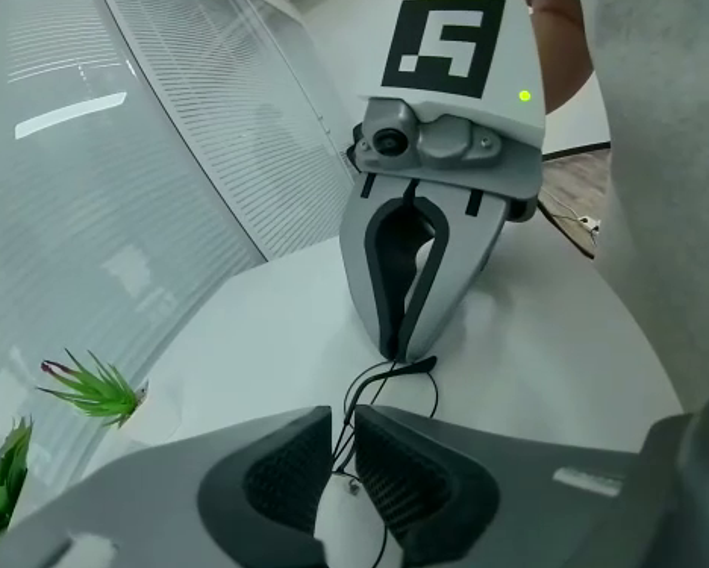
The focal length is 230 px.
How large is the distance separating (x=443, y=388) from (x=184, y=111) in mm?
839

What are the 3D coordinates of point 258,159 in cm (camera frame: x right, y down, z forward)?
(-33.6, -44.3, 72.1)

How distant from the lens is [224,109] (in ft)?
1.993

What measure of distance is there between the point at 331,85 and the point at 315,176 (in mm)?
1264

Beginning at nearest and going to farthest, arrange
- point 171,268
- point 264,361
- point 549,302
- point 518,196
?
point 518,196 < point 549,302 < point 264,361 < point 171,268

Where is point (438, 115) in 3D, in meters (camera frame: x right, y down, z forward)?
(0.041, -0.082, 0.094)

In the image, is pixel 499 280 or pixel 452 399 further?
pixel 499 280

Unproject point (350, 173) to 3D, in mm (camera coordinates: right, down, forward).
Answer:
(-23, -775, 1520)

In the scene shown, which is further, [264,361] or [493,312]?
[264,361]

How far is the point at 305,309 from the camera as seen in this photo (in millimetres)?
248

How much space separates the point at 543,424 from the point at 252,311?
0.328 m

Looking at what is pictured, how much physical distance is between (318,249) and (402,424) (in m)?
0.340

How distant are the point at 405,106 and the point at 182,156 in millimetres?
646

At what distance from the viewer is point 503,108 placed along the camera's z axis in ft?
0.227

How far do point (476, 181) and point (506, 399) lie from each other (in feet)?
0.361

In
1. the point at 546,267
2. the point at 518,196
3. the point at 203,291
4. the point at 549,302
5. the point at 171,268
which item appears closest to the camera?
the point at 518,196

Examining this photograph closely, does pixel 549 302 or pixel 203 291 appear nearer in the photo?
pixel 549 302

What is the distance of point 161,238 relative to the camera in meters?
0.400

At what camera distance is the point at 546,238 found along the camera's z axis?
176 millimetres

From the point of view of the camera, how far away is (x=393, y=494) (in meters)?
0.065

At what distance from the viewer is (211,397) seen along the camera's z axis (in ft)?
0.619

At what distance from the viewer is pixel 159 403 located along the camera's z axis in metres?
0.161

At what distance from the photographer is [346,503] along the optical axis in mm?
84
